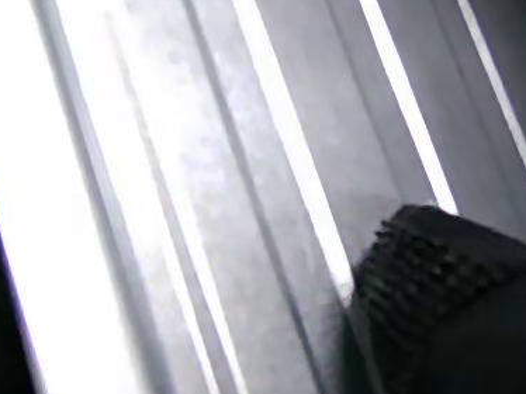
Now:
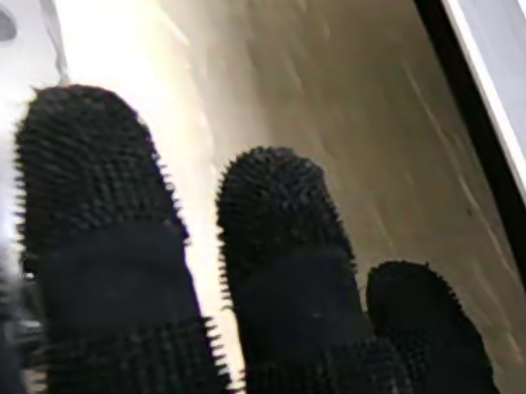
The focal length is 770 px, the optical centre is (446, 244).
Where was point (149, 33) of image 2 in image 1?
out of view
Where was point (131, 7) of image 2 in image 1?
out of view
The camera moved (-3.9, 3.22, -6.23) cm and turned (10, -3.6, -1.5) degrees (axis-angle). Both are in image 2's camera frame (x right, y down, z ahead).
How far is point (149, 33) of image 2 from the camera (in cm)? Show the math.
Same point in image 1: out of view, so can't triangulate
Estimated depth ≈ 19.0 cm
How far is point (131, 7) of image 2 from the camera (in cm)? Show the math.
Same point in image 1: out of view, so can't triangulate
Estimated depth ≈ 19.0 cm
